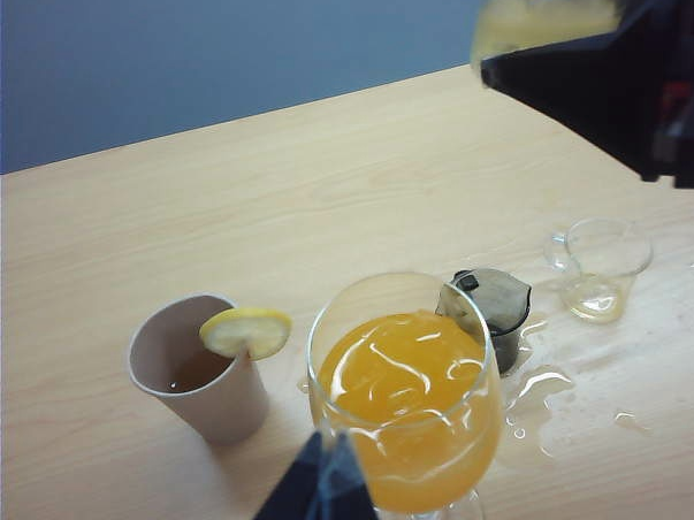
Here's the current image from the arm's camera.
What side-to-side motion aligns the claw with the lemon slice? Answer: left: 7.3 centimetres
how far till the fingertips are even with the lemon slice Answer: 18.5 centimetres
